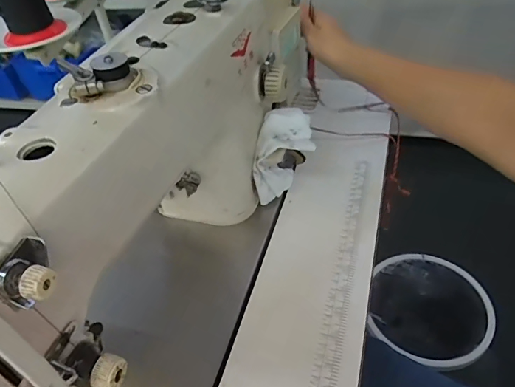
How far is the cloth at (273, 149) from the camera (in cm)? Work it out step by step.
Endpoints: (284, 107), (267, 204)
Physical span ≈ 11.8 cm
Apparent span = √((284 − 267)² + (204 − 107)²) = 98 px
Focal length ≈ 420 px
Distance = focal length × physical span / apparent span = 420 × 11.8 / 98 = 50.6 cm
